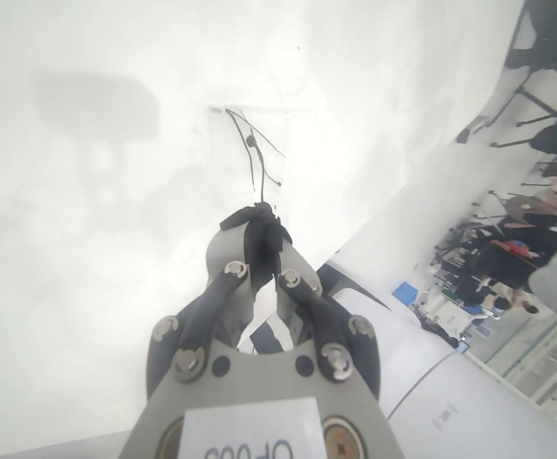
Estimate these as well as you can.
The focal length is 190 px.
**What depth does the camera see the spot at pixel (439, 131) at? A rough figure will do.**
Estimated at 38cm.

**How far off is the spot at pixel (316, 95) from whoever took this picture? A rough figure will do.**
It's about 22cm away.

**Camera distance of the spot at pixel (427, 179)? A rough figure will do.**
Somewhere near 187cm.

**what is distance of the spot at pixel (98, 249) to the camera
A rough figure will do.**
The camera is 19cm from the spot at pixel (98, 249).

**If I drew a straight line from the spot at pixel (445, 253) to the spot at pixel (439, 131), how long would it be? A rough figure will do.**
Around 394cm, point to point.

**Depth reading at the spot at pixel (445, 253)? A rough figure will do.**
324cm or so.

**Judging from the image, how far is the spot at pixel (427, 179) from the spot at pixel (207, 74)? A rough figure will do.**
Roughly 235cm in a straight line.

